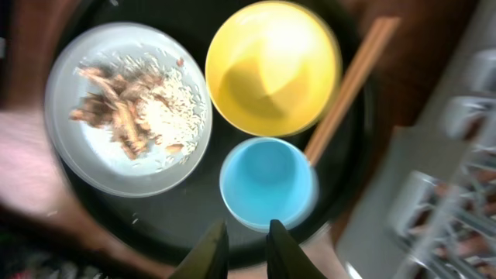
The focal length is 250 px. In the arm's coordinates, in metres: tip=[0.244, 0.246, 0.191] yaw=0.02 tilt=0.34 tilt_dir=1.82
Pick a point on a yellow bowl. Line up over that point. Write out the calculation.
Yellow bowl: at (270, 66)
Where the gripper would land: (260, 153)
Offset right in the picture ≈ 0.011 m
Offset up in the picture ≈ 0.097 m
Picture right, in the arm's axes = (cos(yaw), sin(yaw)) = (cos(0.02), sin(0.02)) = (1.000, 0.020)
Picture up, in the arm's axes = (-sin(yaw), cos(yaw)) = (-0.020, 1.000)
Move = offset right · picture right + offset up · picture up = 0.011 · (1.000, 0.020) + 0.097 · (-0.020, 1.000) = (0.009, 0.097) m
Target = tip + move = (0.244, 0.246) + (0.009, 0.097) = (0.253, 0.343) m
Length of the move = √(0.009² + 0.097²) = 0.097 m
Lined up before moving (within 0.02 m)? 0.097 ≥ 0.02, so no
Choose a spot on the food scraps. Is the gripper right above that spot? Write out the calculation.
Food scraps: at (132, 112)
Where the gripper would land: (260, 153)
Offset right in the picture ≈ -0.140 m
Offset up in the picture ≈ 0.046 m
Picture right, in the arm's axes = (cos(yaw), sin(yaw)) = (cos(0.02), sin(0.02)) = (1.000, 0.020)
Picture up, in the arm's axes = (-sin(yaw), cos(yaw)) = (-0.020, 1.000)
Move = offset right · picture right + offset up · picture up = -0.140 · (1.000, 0.020) + 0.046 · (-0.020, 1.000) = (-0.141, 0.043) m
Target = tip + move = (0.244, 0.246) + (-0.141, 0.043) = (0.103, 0.289) m
Length of the move = √((-0.141)² + 0.043²) = 0.147 m
Lined up (within 0.02 m)? 0.147 ≥ 0.02, so no
